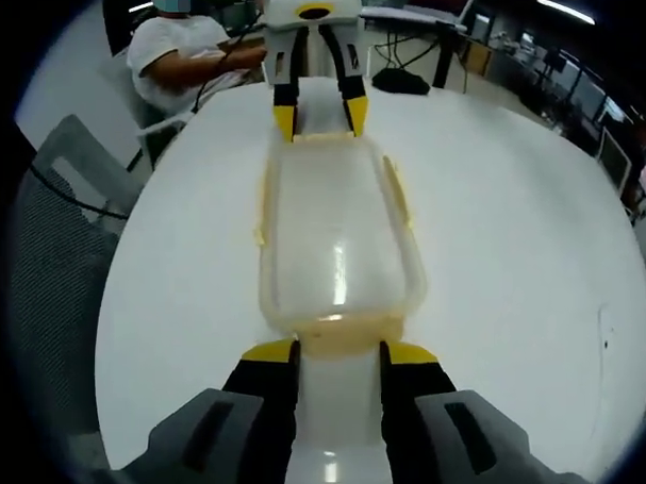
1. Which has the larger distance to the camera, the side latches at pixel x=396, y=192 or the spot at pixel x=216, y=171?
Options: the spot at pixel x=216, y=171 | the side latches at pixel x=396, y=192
the spot at pixel x=216, y=171
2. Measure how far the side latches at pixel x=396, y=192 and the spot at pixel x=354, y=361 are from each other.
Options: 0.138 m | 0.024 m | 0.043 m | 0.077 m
0.138 m
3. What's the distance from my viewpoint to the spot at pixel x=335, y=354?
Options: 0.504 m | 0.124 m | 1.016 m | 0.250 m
0.124 m
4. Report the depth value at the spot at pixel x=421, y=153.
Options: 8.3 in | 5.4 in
8.3 in
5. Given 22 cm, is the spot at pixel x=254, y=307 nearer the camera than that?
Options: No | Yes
Yes
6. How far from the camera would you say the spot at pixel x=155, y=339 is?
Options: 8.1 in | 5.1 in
5.1 in
